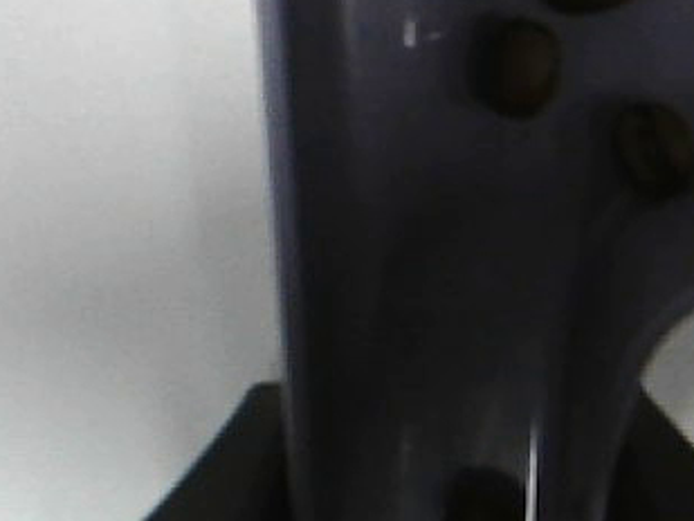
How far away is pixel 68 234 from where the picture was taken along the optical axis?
0.119 m

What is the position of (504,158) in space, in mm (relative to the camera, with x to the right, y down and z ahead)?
(16, -11, 114)

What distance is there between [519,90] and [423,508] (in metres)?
0.050

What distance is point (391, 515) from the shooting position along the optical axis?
12.8 centimetres

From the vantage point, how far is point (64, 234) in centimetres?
11.9

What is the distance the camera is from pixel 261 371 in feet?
0.408

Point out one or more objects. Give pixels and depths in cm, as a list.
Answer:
- dustpan [398, 245]: 11.8 cm
- handle channel [396, 445]: 12.6 cm

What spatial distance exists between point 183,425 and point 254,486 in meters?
0.034

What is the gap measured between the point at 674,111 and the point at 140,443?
70 mm

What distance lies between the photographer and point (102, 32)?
0.108m

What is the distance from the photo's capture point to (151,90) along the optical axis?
11.0 centimetres

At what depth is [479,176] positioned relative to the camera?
0.115m

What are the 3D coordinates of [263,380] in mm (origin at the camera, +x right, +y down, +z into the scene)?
(-9, 13, 123)

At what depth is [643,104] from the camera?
109 mm
